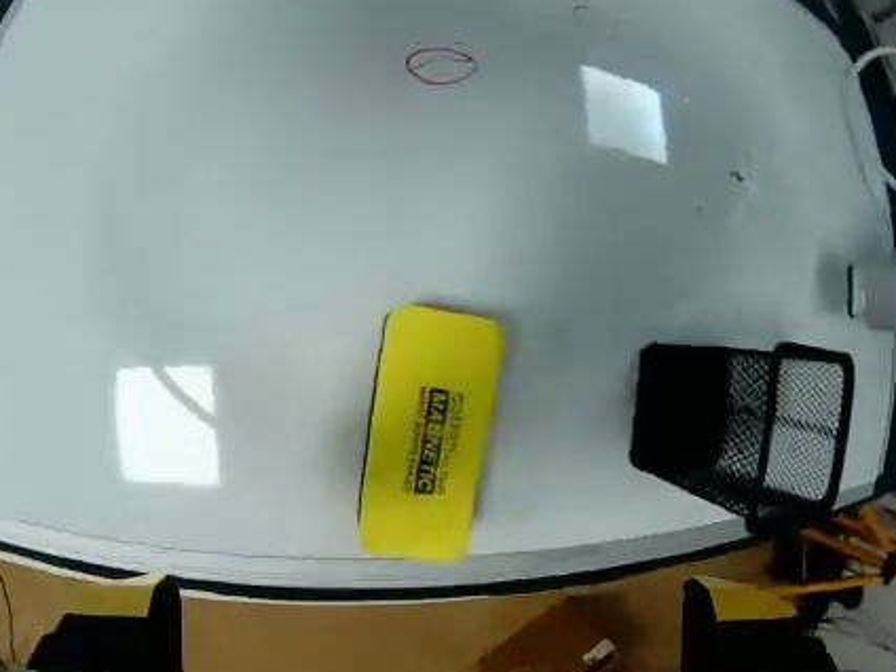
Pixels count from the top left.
Q: Longest side of the yellow eraser at (436, 381) — how long?
A: 0.108 m.
Q: need width of the yellow eraser at (436, 381)
A: 0.048 m.
Q: What depth does the camera see the yellow eraser at (436, 381) at?
A: 0.182 m.
